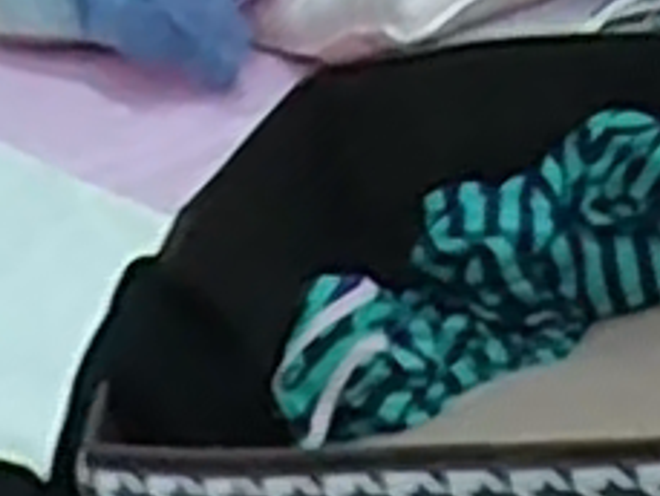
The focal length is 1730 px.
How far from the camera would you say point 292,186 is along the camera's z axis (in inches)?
33.21

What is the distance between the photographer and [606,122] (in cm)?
86.1

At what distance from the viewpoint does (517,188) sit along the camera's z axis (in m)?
0.90

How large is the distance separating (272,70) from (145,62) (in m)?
0.10

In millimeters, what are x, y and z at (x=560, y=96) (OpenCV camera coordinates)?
(120, -79, 893)

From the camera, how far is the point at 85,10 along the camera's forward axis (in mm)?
1336

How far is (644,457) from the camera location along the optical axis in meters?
0.53

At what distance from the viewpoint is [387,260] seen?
0.89 metres

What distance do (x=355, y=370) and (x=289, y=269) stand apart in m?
0.06

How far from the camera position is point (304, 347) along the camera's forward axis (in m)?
0.83

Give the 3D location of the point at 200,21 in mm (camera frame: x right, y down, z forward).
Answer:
(-96, -167, 1281)

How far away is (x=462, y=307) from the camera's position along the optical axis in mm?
879

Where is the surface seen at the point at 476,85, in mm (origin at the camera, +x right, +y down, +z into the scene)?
(76, -84, 887)

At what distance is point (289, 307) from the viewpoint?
0.83 meters
